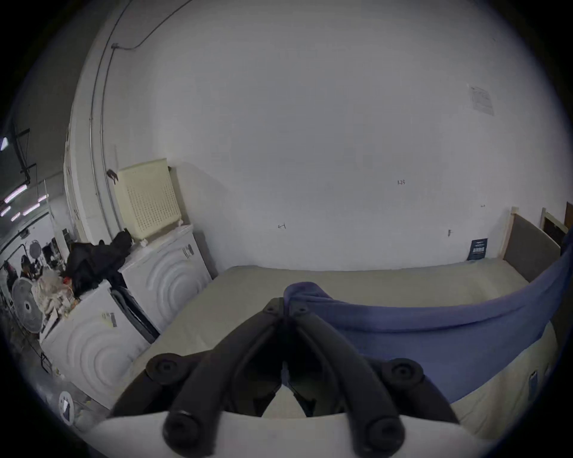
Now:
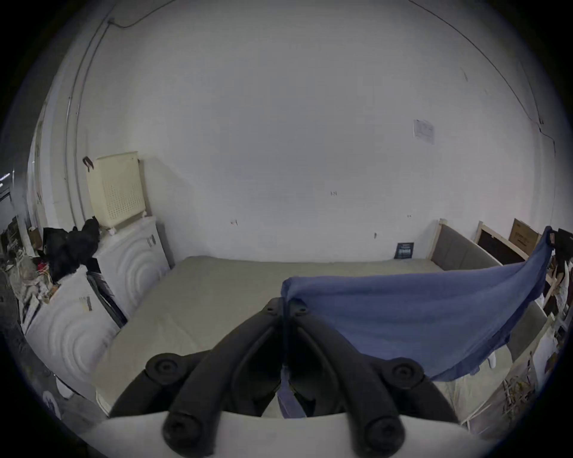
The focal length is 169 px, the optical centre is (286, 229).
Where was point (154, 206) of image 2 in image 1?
[192, 213]
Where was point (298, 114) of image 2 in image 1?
[340, 89]
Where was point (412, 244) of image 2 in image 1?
[485, 241]
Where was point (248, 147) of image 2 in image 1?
[287, 135]
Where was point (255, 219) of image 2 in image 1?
[305, 221]
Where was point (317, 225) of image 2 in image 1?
[382, 224]
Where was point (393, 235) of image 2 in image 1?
[466, 231]
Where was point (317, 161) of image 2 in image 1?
[374, 142]
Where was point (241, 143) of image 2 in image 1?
[278, 131]
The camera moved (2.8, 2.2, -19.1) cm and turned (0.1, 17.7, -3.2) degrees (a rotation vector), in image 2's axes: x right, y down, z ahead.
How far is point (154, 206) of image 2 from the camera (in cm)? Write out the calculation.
In image 1: (192, 213)
Lens distortion: too large to triangulate
Depth ≈ 105.4 cm
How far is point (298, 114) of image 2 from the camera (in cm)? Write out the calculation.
In image 1: (340, 89)
Lens distortion: too large to triangulate
Depth ≈ 82.4 cm
